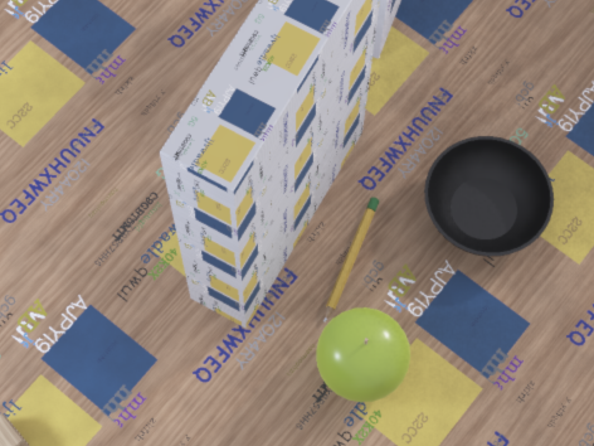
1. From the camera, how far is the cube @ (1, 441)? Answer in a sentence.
The camera is separated from the cube @ (1, 441) by 1040 mm.
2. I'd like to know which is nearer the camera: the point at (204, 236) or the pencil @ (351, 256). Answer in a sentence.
In the depth comparison of the point at (204, 236) and the pencil @ (351, 256), the closer one is the point at (204, 236).
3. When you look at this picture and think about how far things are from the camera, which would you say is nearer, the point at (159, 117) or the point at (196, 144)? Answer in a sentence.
Depth-wise, of the point at (159, 117) and the point at (196, 144), the nearer is the point at (196, 144).
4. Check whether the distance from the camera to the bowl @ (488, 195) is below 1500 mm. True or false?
True
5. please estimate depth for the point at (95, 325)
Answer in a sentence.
The point at (95, 325) sits 1105 mm from the camera.
